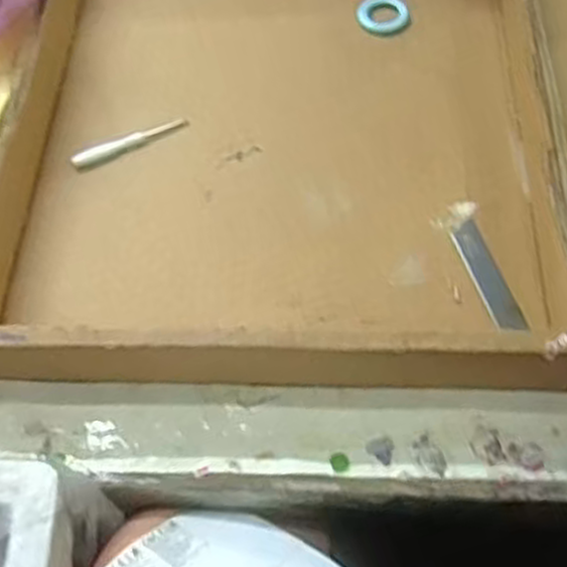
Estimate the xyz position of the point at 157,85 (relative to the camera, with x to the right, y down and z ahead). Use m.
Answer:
(-0.094, -0.147, 0.573)

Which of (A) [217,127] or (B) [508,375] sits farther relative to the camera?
(A) [217,127]

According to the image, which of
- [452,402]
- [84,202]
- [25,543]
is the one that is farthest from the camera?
[84,202]

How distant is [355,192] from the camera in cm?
51.7

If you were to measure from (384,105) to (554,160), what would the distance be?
14.0 centimetres

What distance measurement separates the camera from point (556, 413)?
0.446 m

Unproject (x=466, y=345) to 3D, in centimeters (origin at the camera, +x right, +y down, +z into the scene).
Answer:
(9.4, 3.1, 40.7)

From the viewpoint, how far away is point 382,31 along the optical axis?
0.585 meters

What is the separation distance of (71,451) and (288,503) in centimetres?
12.8

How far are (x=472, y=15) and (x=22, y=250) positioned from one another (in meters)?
0.369

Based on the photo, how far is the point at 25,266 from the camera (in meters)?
0.501

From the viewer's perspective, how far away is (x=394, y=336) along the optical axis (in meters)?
0.410

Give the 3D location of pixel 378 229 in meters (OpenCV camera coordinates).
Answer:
(0.060, -0.035, 0.503)

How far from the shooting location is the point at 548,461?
0.433m

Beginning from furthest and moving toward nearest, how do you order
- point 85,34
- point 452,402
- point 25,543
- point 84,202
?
point 85,34 → point 84,202 → point 452,402 → point 25,543

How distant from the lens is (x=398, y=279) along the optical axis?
484mm

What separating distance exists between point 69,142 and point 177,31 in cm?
12.8

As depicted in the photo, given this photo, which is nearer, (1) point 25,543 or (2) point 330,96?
(1) point 25,543

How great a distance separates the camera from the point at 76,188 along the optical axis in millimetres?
531

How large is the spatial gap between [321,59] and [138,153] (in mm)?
154

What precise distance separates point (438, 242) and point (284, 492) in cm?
18.0

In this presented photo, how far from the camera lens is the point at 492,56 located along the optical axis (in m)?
0.563

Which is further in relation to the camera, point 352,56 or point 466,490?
point 352,56
